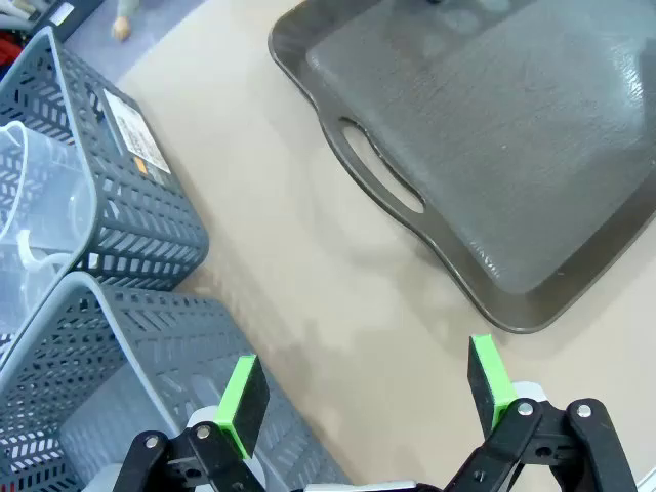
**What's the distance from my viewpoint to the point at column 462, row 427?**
22.2 cm.

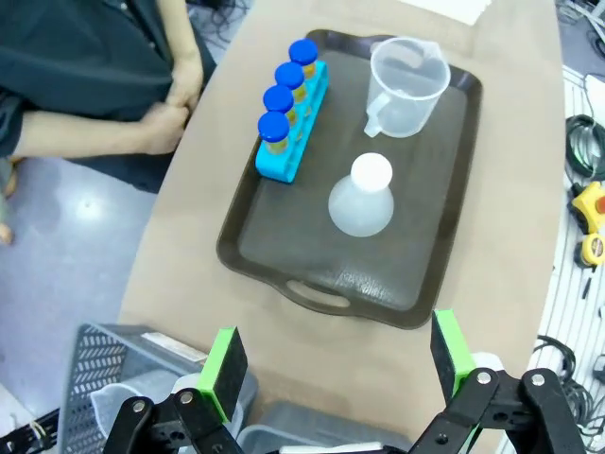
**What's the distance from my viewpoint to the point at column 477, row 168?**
45.1 cm.

